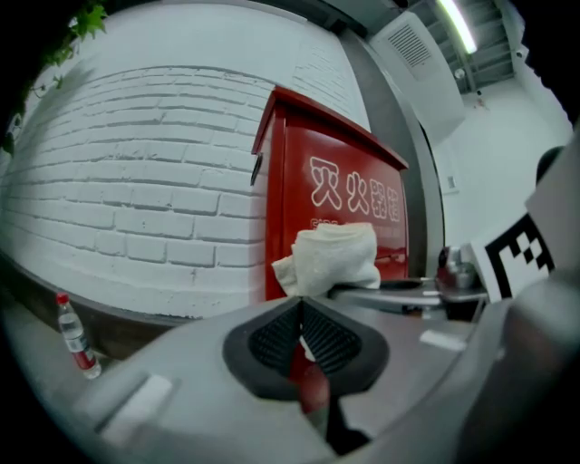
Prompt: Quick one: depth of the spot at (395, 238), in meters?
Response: 0.242 meters, roughly.

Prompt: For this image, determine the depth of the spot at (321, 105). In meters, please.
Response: Its depth is about 0.160 meters.

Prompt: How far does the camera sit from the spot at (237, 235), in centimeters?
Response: 33.7 centimeters or so.

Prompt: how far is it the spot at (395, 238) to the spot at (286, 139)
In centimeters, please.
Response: 26.9 centimeters

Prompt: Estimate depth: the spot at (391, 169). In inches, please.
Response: 10.1 inches or so.

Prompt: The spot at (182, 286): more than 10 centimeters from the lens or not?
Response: yes

